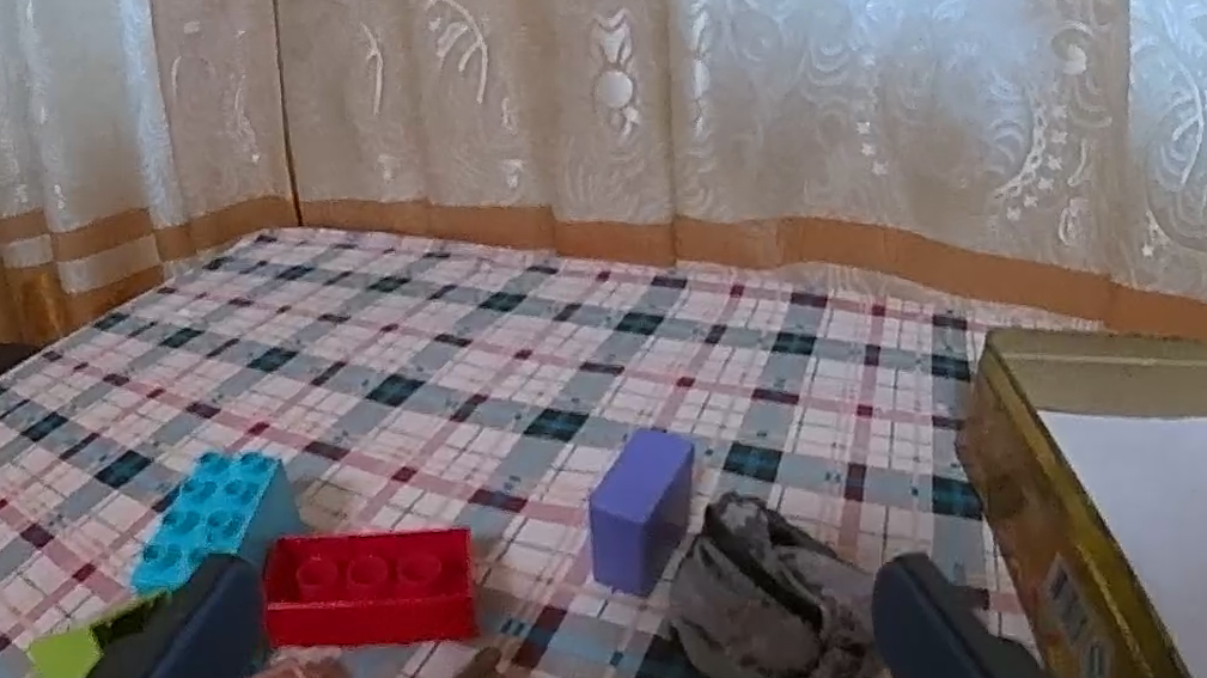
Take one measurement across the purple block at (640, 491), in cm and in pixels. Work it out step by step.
True size ≈ 5.1 cm
Edge pixels: (630, 595), (647, 431)
Size in pixels = √((647 - 630)² + (595 - 431)²) = 165 px
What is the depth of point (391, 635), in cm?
19.8
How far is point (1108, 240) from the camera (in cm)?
34.5
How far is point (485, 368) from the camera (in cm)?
35.4
